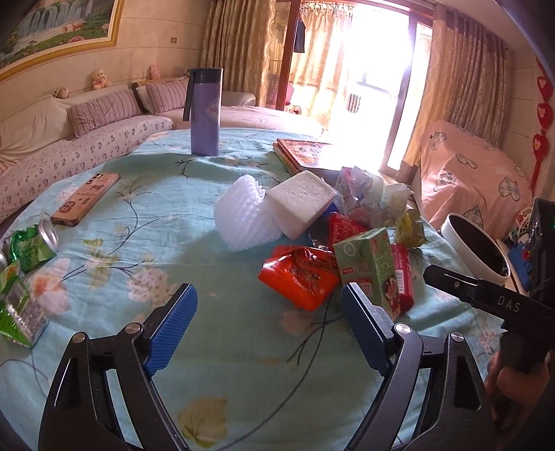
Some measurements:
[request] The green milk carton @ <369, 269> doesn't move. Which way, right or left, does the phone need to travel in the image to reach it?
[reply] right
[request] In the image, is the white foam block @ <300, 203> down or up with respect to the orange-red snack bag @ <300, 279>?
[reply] up
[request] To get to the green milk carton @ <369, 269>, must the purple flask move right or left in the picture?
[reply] right
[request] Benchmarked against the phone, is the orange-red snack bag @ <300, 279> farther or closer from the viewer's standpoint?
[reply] closer
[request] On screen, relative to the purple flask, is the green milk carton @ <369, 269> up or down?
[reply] down
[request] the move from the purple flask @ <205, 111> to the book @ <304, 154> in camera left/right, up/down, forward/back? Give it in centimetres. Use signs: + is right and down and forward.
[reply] [20.0, 7.2, 7.0]
